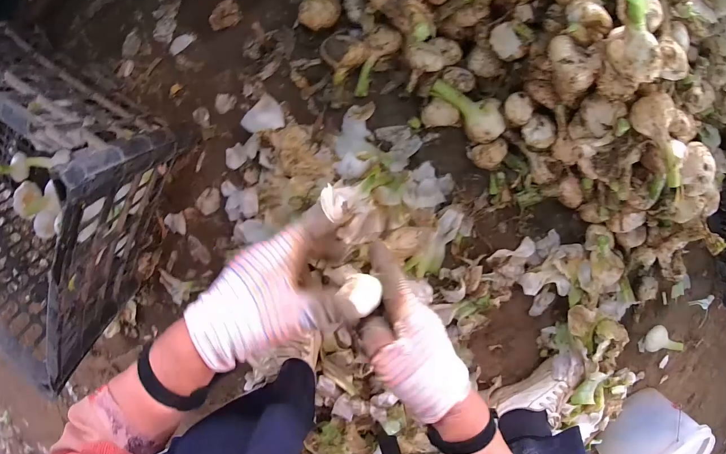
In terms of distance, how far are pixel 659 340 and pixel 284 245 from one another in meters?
0.722

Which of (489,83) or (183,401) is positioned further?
(489,83)

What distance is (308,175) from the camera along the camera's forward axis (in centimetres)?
42.4

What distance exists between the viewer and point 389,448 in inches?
17.27

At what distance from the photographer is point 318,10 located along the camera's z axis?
13.85 inches

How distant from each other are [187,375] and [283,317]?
9.8cm

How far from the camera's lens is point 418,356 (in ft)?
0.858

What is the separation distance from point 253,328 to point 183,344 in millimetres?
66

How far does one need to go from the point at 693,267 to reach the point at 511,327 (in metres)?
0.484

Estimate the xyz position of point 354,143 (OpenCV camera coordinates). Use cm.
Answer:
(-1.2, -10.5, 42.9)

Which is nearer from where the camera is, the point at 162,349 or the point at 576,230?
the point at 162,349

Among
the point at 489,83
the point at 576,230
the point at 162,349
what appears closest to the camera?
the point at 162,349

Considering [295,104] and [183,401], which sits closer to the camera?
[183,401]

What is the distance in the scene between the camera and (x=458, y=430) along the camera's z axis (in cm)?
26.3

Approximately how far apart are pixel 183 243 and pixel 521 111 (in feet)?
1.679

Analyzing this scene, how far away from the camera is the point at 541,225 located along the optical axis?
47.5cm

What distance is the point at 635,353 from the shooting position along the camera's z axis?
1.730ft

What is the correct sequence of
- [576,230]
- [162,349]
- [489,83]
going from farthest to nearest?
[576,230] > [489,83] > [162,349]

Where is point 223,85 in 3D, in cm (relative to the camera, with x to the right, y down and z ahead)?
(-19.0, -18.9, 41.3)

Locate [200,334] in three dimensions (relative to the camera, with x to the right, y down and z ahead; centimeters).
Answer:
(-12.5, 8.2, 23.7)

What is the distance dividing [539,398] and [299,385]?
393mm

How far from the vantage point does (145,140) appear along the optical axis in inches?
11.86

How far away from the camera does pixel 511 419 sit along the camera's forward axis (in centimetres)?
48.1
